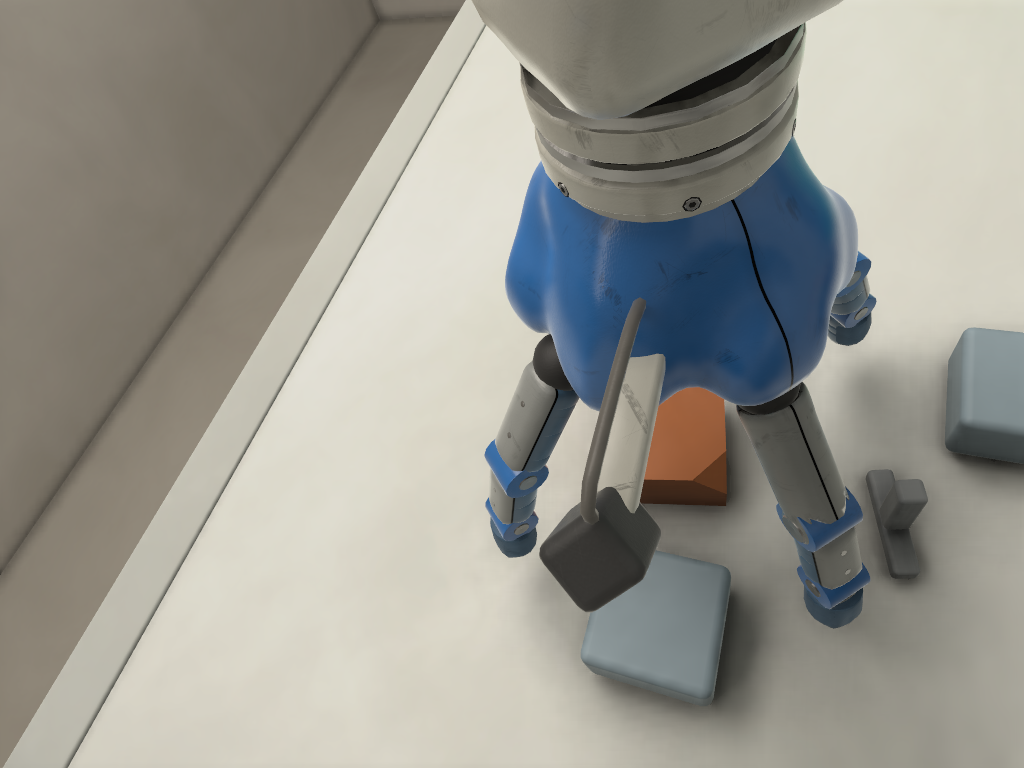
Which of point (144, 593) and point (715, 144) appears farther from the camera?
point (144, 593)

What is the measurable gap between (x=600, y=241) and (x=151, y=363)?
1.833m

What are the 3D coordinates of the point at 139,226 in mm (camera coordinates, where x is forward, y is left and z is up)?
(1651, 931, 394)

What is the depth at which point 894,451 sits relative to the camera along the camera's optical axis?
0.291 metres

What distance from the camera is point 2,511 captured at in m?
1.460

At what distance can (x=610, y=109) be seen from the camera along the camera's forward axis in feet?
0.374

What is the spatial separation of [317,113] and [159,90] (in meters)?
0.585

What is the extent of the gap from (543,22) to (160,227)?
186.9 centimetres

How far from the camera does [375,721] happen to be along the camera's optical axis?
286mm

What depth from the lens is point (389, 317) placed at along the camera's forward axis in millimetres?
410

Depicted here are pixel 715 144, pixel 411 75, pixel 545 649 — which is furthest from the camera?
pixel 411 75

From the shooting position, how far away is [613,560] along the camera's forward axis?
0.440 ft

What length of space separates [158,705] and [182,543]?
8.0cm

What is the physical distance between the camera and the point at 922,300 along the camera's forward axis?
12.80 inches

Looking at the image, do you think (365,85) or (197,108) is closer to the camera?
(197,108)

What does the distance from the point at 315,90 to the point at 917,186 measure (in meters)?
2.142

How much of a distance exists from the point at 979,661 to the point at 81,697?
1.297 ft

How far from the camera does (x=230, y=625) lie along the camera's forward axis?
12.87 inches

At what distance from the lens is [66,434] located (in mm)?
1564

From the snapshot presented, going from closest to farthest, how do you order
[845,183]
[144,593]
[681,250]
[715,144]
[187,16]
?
[715,144]
[681,250]
[144,593]
[845,183]
[187,16]

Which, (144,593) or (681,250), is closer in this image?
(681,250)

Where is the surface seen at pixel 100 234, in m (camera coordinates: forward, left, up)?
(1.563, 0.974, 0.354)

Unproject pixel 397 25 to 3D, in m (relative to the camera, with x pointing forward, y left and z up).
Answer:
(2.323, 0.403, 1.261)
